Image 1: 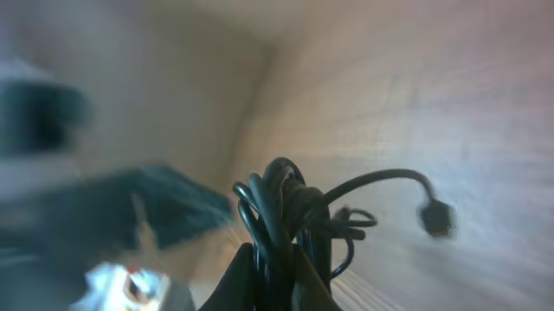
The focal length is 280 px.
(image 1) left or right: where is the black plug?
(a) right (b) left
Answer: (a)
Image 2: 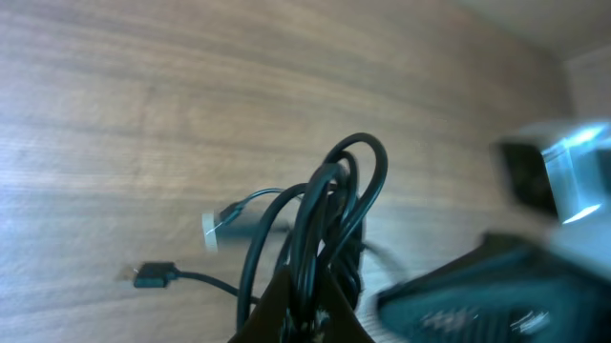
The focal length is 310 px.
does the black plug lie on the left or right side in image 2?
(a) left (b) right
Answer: (a)
